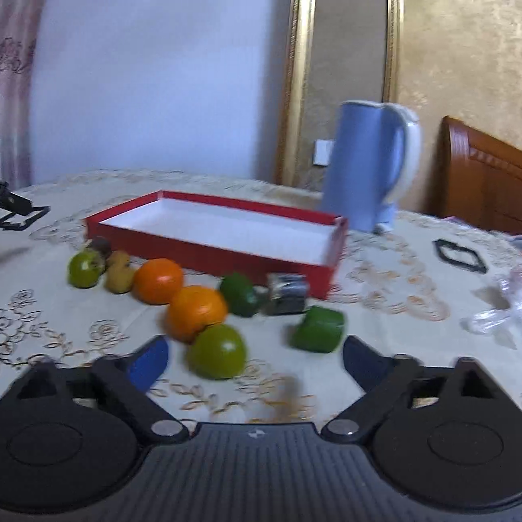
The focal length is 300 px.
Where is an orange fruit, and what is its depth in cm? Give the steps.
Pixel: (195, 308)
Opposite edges: (167, 327), (220, 293)
Span in pixels = √((220 − 167)² + (327 − 293)²) = 63 px
Real span ≈ 4.7 cm
Distance from the camera = focal length × real span / span in pixels = 300 × 4.7 / 63 = 22.4 cm
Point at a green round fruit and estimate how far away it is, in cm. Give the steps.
Pixel: (217, 354)
Opposite edges: (216, 324), (216, 379)
Span in pixels = 379 − 324 = 55 px
Real span ≈ 3.5 cm
Distance from the camera = focal length × real span / span in pixels = 300 × 3.5 / 55 = 19.1 cm
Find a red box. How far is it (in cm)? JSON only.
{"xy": [217, 236], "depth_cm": 40.9}
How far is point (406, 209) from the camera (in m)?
1.083
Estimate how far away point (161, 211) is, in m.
0.502
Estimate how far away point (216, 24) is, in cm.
88.3
